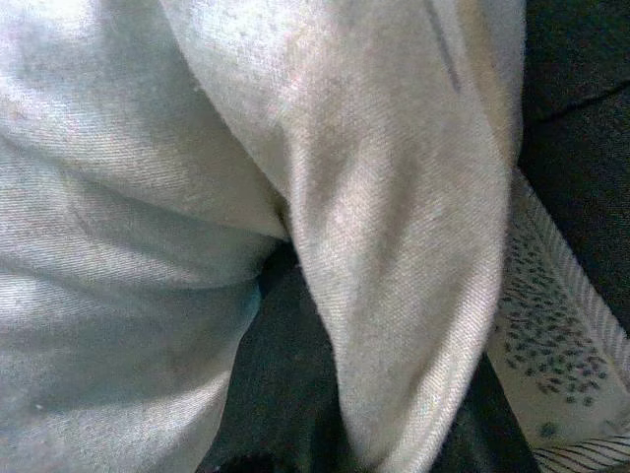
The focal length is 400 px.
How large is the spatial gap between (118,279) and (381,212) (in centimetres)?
4.9

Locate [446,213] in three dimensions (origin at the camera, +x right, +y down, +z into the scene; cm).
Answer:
(1.7, -0.3, 5.4)

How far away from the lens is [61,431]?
0.262ft

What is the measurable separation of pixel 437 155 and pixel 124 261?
0.178 ft

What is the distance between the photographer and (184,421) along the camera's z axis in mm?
87

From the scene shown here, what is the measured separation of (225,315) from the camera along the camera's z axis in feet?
0.296

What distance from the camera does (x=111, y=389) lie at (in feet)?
0.268

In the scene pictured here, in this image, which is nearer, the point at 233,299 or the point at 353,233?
the point at 353,233

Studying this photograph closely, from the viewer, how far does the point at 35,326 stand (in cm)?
7.1

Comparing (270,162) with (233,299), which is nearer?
(270,162)

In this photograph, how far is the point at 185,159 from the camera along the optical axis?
0.189ft

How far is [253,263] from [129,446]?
0.150 ft

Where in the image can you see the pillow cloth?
(148,148)

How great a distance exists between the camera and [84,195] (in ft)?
0.206

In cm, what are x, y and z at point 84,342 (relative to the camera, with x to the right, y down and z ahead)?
(-4.4, 2.0, 7.6)

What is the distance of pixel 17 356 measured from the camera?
7.2 cm
